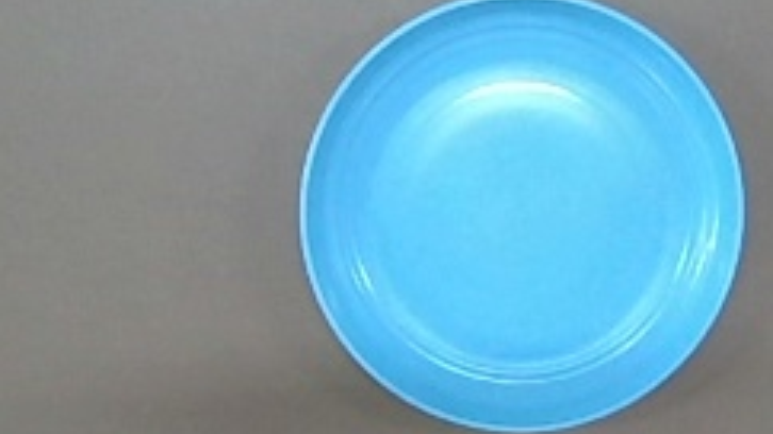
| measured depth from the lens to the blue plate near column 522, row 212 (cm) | 57.1 |
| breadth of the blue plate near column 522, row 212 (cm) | 19.8 |
